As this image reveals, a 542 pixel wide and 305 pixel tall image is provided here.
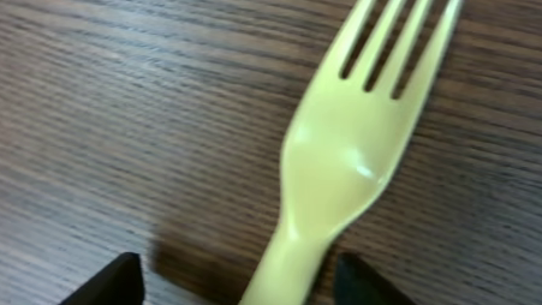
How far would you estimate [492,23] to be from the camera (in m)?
0.09

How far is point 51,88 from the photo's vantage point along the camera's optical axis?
3.96 inches

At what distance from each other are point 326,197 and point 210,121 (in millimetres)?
35

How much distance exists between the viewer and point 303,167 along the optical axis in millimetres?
96

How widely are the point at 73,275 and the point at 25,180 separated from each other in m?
0.03

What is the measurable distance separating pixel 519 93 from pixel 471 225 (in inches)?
1.33

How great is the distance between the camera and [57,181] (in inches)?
4.11

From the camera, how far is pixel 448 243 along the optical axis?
0.333 feet

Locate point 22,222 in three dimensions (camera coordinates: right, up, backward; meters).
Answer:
(-0.071, -0.020, -0.106)

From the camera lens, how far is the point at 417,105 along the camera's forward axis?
0.310 feet

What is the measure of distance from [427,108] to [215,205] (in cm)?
5.8

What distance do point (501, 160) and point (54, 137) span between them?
11.5 cm

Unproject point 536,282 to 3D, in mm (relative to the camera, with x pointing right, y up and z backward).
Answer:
(65, -32, -102)

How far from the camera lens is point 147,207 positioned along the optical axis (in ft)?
0.34

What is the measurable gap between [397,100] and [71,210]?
91mm

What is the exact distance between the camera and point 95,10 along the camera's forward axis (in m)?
0.10

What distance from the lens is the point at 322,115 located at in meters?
0.10

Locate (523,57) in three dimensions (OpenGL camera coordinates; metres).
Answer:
(0.059, 0.023, -0.094)
